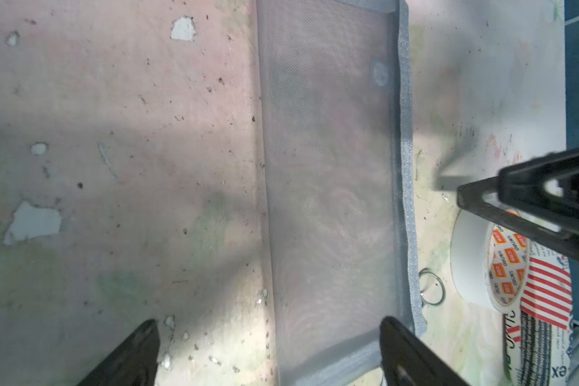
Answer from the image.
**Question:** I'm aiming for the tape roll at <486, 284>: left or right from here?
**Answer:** Hmm, right.

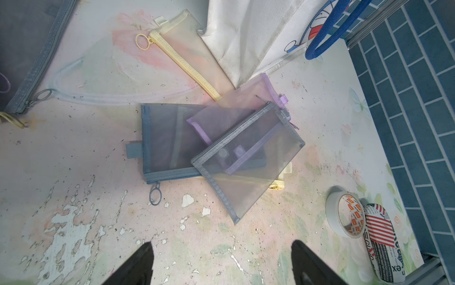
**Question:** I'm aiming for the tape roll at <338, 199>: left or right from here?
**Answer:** Hmm, right.

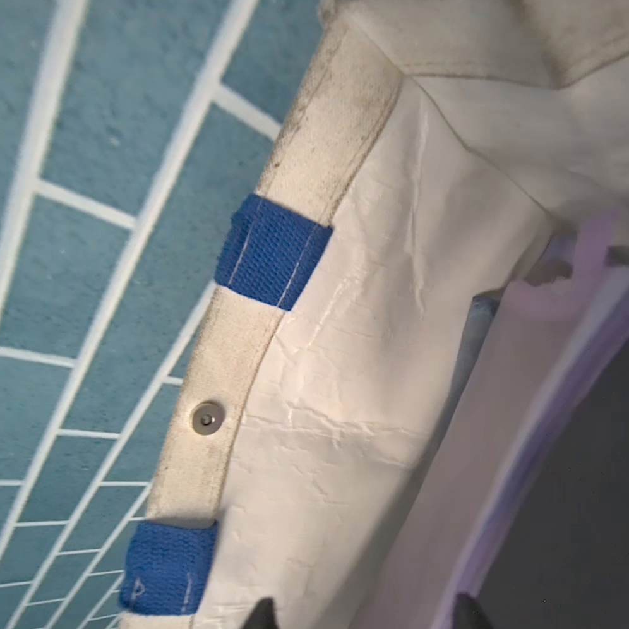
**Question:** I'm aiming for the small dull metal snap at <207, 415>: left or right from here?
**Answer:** Hmm, left.

